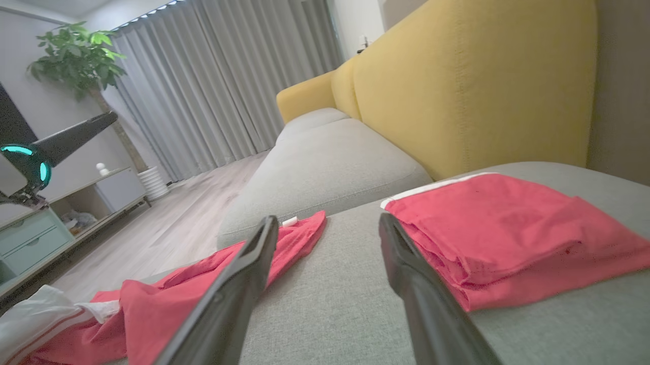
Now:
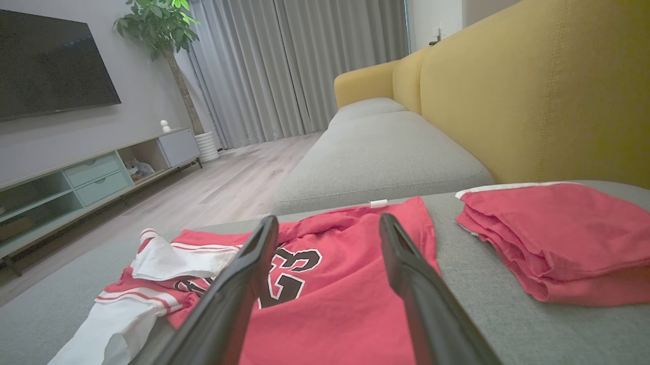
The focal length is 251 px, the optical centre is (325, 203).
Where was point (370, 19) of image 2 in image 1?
[301, 34]
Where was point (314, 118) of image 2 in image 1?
[264, 137]
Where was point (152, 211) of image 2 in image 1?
[99, 264]
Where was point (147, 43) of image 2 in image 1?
[69, 84]
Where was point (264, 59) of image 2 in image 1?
[202, 85]
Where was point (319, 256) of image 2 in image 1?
hidden
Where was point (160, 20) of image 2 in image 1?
[80, 58]
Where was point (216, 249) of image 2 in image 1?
hidden
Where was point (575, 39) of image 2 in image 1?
[472, 33]
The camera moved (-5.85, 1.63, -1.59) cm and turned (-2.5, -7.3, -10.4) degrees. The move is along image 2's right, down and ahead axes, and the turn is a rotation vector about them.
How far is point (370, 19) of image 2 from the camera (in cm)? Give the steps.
In image 1: (301, 34)
Lens distortion: small
Without the rotation = (301, 34) rotated by (2.5, 7.3, 10.4) degrees = (366, 18)
Disparity in x = 366 - 370 = -4 px, too small to triangulate
Depth by eye: about 299.5 cm
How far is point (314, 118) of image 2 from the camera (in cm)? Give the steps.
In image 1: (264, 137)
Lens distortion: small
Without the rotation = (264, 137) rotated by (2.5, 7.3, 10.4) degrees = (310, 120)
Disparity in x = 310 - 314 = -4 px, too small to triangulate
Depth by eye: about 357.8 cm
